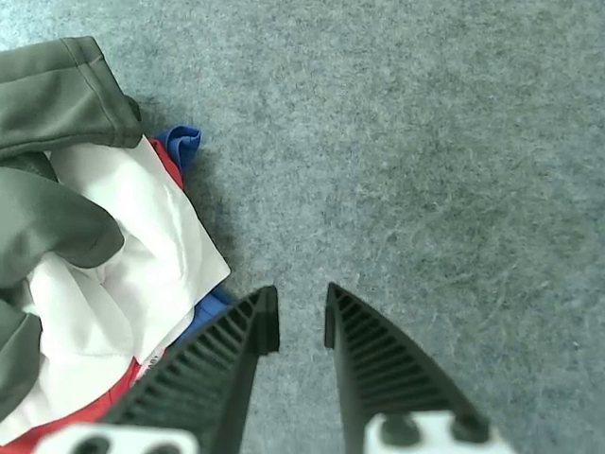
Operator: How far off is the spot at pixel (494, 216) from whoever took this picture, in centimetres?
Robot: 28.8 centimetres
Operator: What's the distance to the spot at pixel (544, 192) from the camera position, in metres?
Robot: 0.288 metres
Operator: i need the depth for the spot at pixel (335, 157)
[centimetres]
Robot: 30.1 centimetres
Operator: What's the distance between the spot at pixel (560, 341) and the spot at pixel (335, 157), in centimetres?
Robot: 19.0 centimetres
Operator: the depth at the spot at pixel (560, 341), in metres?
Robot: 0.276 metres
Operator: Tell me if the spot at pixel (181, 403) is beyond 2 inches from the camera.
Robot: yes
